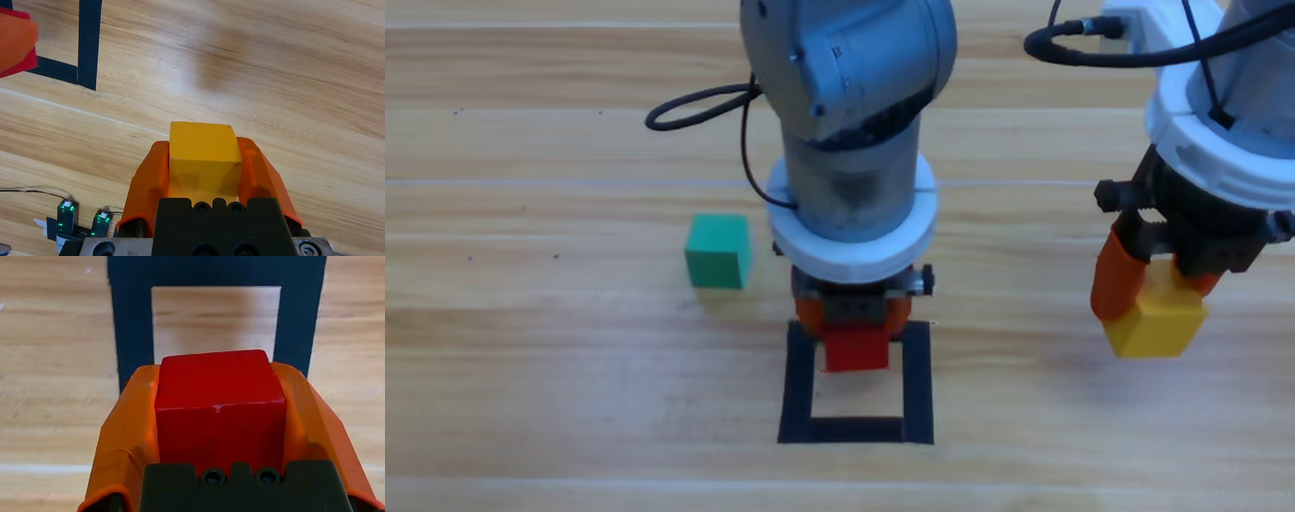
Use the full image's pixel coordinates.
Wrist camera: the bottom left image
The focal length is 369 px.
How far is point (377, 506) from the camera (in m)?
0.084
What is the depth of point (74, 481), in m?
0.227
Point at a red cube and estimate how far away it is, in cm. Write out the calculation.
Location: (217, 403)
Edges: (155, 413), (286, 410)
Size in the image = √((286 − 155)² + (413 − 410)²) = 131 px
Actual size ≈ 4.0 cm
Distance from the camera = focal length × actual size ÷ size in the image = 369 × 4.0 ÷ 131 = 11.3 cm
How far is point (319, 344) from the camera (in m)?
0.189
